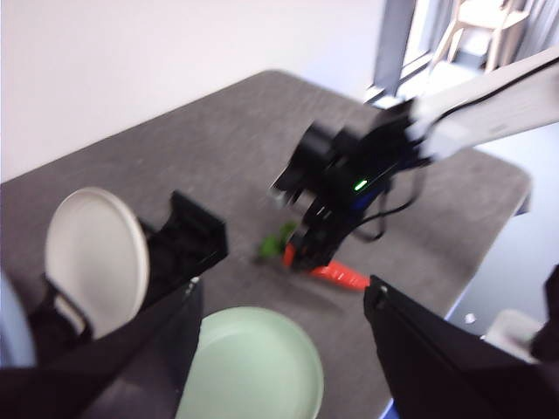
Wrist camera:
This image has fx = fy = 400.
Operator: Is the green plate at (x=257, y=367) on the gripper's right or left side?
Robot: left
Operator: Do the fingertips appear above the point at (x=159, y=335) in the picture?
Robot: yes
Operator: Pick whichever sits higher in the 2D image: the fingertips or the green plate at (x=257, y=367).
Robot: the fingertips
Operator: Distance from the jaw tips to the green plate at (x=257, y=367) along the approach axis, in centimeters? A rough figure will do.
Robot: ~30 cm
